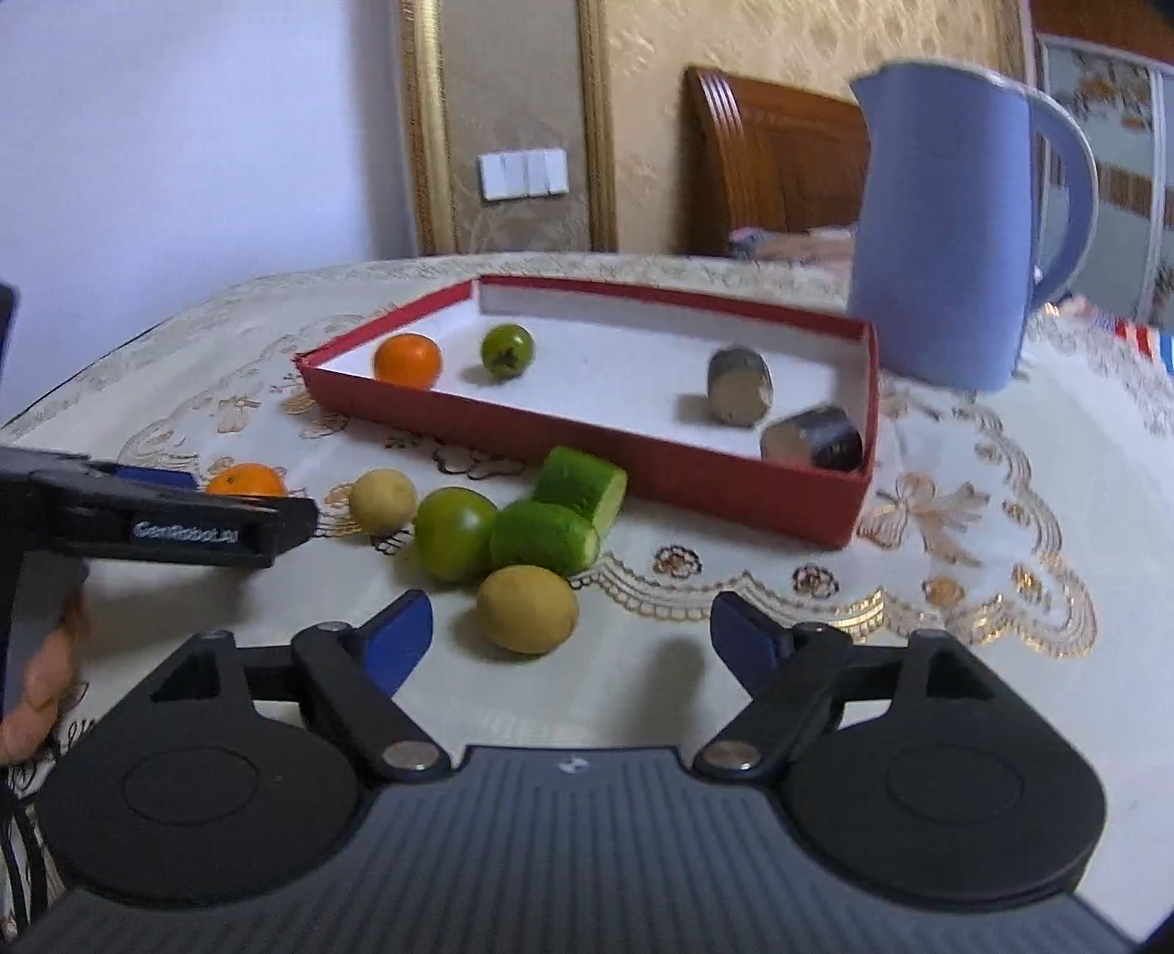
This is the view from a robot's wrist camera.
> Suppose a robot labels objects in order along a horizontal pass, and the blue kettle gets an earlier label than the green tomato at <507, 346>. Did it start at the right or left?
Right.
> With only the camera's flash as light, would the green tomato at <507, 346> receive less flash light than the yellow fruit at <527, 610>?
Yes.
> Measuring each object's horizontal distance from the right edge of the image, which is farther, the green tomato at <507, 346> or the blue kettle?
The green tomato.
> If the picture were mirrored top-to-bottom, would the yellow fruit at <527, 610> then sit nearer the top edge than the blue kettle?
Yes.
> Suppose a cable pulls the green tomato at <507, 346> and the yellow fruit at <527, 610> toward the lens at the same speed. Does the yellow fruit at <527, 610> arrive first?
Yes.
